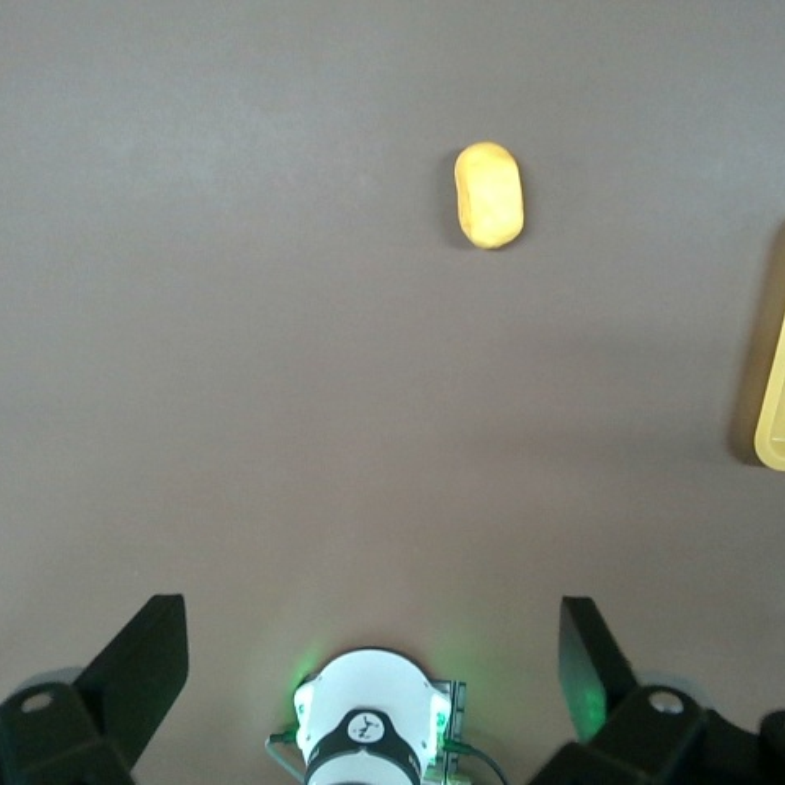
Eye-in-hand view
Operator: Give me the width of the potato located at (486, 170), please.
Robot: I'd say 0.05 metres.
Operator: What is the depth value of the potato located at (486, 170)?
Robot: The camera is 0.55 metres from the potato located at (486, 170).
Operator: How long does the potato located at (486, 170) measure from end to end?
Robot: Somewhere around 0.09 metres.
